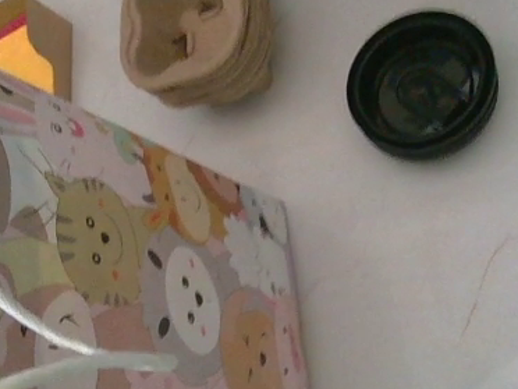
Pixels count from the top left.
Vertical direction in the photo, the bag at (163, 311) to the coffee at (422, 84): up.
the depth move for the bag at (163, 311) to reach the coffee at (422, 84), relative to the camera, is farther
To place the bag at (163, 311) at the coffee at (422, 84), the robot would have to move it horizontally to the right in the image.
